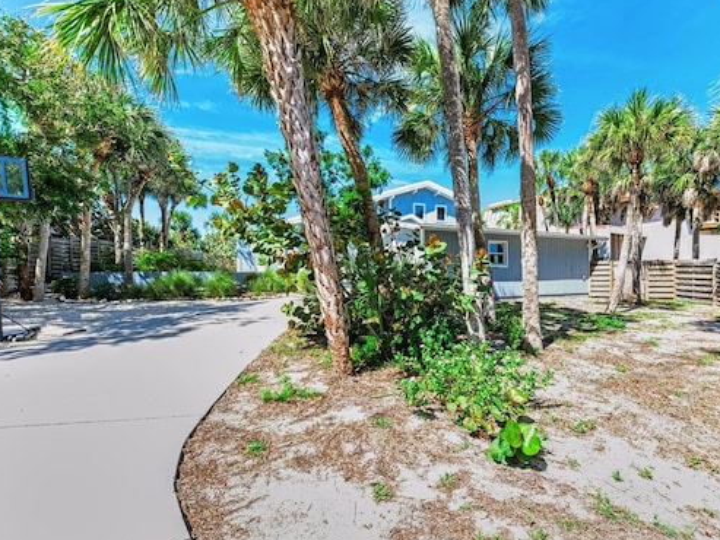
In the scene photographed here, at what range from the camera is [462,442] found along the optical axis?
292 centimetres

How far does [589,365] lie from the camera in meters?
5.06

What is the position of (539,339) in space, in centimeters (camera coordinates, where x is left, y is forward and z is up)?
(-300, 577, -115)

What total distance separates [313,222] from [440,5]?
3968 millimetres

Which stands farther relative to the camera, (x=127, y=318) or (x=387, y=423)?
(x=127, y=318)

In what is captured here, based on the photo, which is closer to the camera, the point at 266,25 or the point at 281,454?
the point at 281,454

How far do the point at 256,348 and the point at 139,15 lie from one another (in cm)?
446

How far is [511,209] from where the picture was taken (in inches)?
1041

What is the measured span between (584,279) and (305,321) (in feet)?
47.4

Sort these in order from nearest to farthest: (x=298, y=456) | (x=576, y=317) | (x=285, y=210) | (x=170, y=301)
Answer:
(x=298, y=456) < (x=285, y=210) < (x=576, y=317) < (x=170, y=301)

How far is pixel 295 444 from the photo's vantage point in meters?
3.02

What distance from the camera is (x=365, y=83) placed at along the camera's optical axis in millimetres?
7784

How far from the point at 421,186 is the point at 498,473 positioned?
1852 centimetres

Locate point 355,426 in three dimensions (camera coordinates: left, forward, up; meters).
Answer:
(0.01, 3.24, -1.38)

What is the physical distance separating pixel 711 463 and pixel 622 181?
56.7 ft

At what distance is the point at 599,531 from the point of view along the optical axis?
6.32ft

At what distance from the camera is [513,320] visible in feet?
24.7

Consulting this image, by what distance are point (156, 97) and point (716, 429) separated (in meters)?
7.19

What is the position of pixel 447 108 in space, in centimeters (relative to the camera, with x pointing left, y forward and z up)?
(-137, 549, 245)

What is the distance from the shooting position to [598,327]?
25.7ft

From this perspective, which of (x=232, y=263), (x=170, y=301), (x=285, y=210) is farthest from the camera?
(x=232, y=263)

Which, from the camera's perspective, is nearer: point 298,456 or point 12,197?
point 298,456

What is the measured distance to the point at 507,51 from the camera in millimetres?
7540
